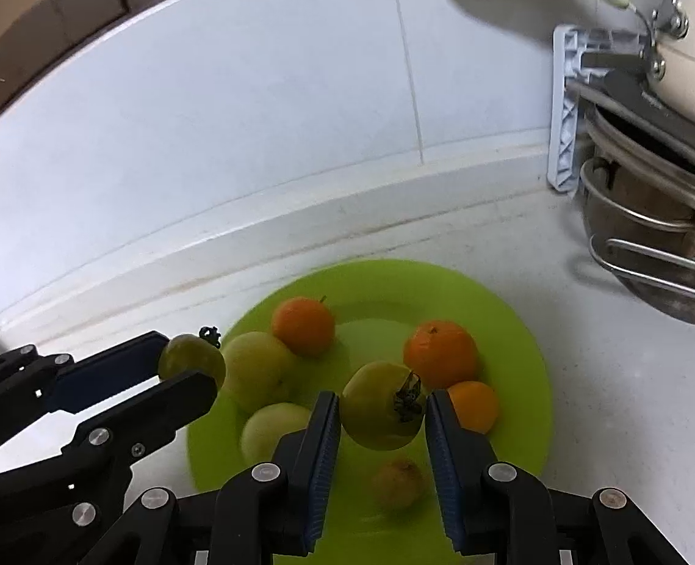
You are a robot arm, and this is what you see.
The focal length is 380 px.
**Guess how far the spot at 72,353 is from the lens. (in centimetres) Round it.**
About 34 centimetres.

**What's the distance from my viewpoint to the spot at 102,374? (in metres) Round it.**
About 0.12 metres.

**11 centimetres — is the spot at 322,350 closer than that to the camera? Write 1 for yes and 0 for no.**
0

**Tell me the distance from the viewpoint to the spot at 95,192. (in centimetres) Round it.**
About 28 centimetres.

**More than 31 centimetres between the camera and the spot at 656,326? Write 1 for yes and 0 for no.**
0

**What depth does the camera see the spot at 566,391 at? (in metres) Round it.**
About 0.19 metres.

